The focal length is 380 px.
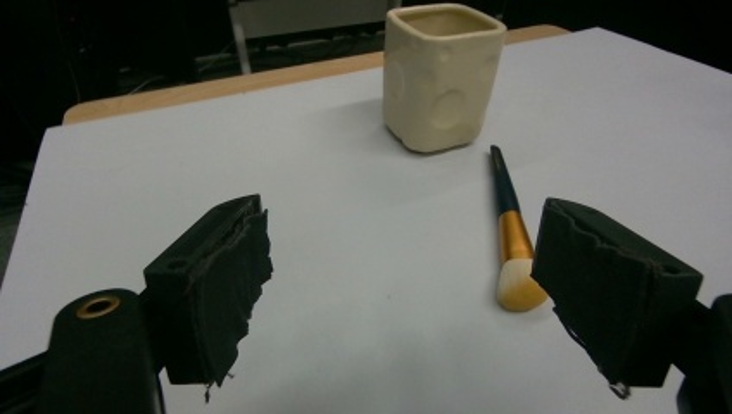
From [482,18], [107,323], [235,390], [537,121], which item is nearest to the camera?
[107,323]

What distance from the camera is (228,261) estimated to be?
0.255ft

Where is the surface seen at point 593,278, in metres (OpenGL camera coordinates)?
(0.049, -0.015, -0.079)

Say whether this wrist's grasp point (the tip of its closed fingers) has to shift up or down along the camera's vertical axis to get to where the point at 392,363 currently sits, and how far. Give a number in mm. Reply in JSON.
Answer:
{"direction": "down", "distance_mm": 78}

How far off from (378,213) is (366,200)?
17 millimetres

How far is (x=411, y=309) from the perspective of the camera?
8.91 inches

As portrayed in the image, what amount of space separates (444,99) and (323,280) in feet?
0.579

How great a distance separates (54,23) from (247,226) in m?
1.447

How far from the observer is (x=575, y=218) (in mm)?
86

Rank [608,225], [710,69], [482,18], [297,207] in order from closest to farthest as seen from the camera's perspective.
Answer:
[608,225] < [297,207] < [482,18] < [710,69]

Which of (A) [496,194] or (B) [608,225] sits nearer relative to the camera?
(B) [608,225]

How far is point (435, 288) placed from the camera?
0.238m

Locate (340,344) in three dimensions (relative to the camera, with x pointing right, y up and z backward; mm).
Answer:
(-13, -78, -210)

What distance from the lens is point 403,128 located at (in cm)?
33.8

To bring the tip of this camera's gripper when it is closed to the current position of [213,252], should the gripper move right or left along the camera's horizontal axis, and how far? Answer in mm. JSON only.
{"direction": "left", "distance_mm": 41}

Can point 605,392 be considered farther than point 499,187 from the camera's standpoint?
No

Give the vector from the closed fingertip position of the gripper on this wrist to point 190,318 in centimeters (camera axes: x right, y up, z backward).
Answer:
(-4.2, -1.3, 4.6)

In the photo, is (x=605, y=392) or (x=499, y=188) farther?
(x=499, y=188)

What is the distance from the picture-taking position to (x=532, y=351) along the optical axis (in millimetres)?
209

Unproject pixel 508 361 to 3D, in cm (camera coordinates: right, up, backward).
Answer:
(7.9, -8.5, -20.4)

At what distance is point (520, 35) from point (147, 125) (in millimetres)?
602

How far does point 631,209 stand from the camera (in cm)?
29.6

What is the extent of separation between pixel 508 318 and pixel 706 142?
1.073ft

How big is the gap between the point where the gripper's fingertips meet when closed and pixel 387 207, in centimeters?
18.0

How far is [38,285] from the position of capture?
0.233 metres

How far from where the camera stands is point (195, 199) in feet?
0.971

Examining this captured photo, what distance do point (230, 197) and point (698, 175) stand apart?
0.408 metres
